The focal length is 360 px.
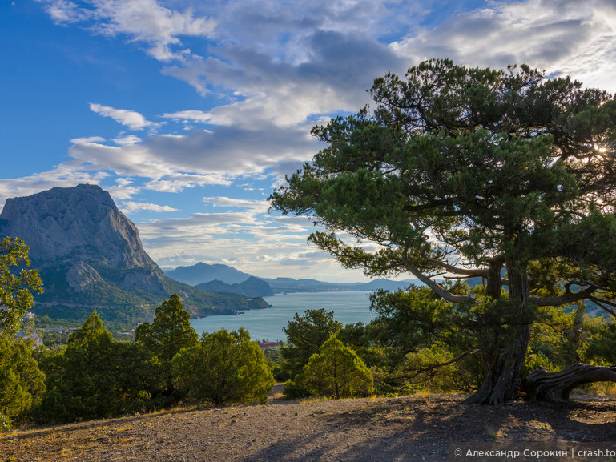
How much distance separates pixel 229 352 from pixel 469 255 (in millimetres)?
9315

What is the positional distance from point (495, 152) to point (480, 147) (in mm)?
271

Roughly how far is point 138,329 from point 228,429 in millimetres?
10946

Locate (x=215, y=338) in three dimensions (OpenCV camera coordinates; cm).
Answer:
(-317, 367, 1222)

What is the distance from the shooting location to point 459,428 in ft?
16.7

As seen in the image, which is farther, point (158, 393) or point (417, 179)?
point (158, 393)

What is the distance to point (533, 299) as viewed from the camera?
647 centimetres

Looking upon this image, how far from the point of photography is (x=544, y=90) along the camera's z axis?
614cm

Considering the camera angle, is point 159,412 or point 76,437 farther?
point 159,412

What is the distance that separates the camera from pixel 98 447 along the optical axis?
565 centimetres

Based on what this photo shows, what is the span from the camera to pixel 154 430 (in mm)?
6452

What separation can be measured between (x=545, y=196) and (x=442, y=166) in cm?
157

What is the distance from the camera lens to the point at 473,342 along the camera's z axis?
5.67 m

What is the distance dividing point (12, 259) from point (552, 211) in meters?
7.85

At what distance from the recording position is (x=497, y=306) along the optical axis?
5.73 meters

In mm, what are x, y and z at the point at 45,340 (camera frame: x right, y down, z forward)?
(-45124, 18876, 61993)

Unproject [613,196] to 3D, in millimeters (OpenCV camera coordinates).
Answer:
(5599, -631, 6426)

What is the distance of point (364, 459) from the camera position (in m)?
4.14

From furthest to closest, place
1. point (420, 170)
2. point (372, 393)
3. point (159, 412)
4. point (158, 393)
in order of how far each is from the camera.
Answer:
point (158, 393) → point (372, 393) → point (159, 412) → point (420, 170)

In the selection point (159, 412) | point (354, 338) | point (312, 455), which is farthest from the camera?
point (159, 412)

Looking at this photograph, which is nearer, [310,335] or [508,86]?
[508,86]

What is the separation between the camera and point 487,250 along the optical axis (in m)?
5.69

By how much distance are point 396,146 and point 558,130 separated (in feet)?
9.28
